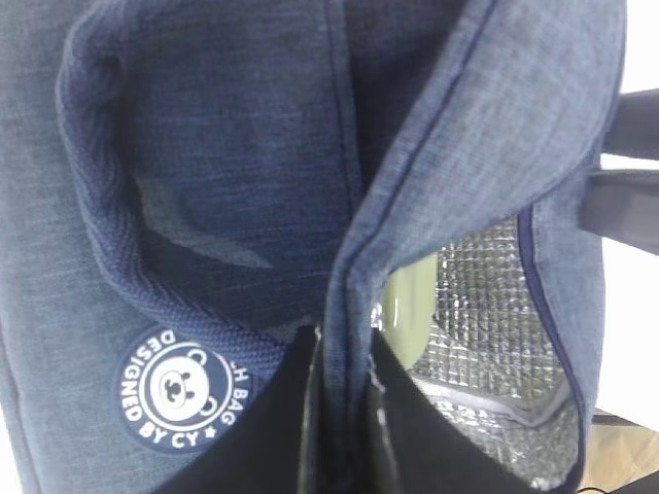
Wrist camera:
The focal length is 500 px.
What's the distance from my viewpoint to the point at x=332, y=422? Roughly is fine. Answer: Around 9 cm.
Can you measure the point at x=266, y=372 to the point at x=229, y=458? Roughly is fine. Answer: Around 7 cm.
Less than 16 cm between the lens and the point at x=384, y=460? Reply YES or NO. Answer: YES.
